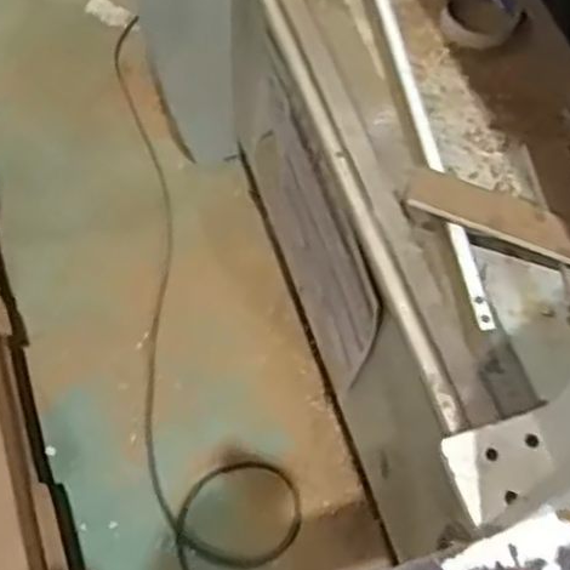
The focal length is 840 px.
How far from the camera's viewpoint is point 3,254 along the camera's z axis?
1339 millimetres

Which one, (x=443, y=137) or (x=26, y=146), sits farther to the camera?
(x=26, y=146)

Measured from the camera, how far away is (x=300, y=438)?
4.056ft

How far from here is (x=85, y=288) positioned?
1350 millimetres

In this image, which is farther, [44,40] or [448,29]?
[44,40]

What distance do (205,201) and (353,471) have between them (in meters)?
0.509

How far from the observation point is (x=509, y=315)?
0.767 meters

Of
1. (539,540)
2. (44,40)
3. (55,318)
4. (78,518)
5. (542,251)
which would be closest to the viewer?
(539,540)

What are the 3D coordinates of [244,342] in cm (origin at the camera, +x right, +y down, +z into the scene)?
(-6.3, 8.9, 130.6)

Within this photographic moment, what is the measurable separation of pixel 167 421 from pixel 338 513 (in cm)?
28.0

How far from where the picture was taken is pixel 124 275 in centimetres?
136.3

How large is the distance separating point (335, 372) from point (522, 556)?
1.830ft

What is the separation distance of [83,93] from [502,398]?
1039mm

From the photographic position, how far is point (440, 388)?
28.55 inches

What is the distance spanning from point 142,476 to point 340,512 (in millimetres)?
287

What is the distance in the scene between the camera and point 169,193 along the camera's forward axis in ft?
4.671

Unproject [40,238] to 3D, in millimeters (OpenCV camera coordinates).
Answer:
(-404, -77, 1375)

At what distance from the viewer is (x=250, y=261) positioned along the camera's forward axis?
136.1cm

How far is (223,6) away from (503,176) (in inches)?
19.77

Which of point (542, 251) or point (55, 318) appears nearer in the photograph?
point (542, 251)

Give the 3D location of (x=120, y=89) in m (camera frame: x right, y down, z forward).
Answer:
(-0.297, -0.354, 1.499)

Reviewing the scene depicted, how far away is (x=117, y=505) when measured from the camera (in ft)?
3.946

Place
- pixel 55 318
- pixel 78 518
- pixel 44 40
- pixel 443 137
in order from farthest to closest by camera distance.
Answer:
pixel 44 40, pixel 55 318, pixel 78 518, pixel 443 137
